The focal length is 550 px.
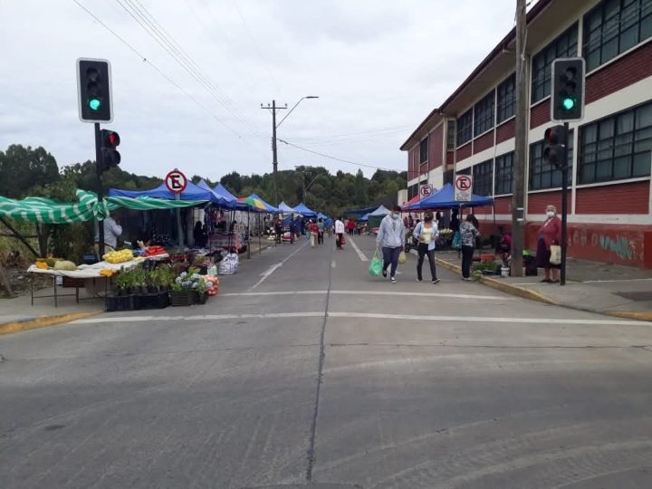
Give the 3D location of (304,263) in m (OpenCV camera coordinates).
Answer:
(-0.76, 0.69, 19.42)

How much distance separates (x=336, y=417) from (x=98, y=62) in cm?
888

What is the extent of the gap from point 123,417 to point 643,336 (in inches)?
262

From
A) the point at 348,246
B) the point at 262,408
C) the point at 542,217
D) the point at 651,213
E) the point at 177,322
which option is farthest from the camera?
the point at 348,246

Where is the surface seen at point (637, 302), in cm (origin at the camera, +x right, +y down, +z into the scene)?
(549, 103, 962)

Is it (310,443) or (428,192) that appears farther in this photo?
(428,192)

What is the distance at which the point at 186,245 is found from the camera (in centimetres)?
2262

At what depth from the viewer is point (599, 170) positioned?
15945 millimetres

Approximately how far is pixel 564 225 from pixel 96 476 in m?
10.2

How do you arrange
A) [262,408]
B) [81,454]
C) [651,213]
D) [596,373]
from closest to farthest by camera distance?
[81,454] < [262,408] < [596,373] < [651,213]

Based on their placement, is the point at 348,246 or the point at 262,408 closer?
the point at 262,408

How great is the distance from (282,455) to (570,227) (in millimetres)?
15576

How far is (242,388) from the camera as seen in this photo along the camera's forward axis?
17.2ft

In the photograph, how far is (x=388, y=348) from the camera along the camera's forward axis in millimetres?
6684

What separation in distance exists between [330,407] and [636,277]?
413 inches

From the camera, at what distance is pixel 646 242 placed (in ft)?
42.6

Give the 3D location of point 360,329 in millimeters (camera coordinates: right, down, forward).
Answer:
(497, 1207, 7793)

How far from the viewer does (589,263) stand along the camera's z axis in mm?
15477

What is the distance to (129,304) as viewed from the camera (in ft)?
32.7

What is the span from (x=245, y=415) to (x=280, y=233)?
32.9 meters

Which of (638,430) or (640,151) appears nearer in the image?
(638,430)

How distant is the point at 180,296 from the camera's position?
10250 millimetres

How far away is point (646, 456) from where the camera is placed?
371cm
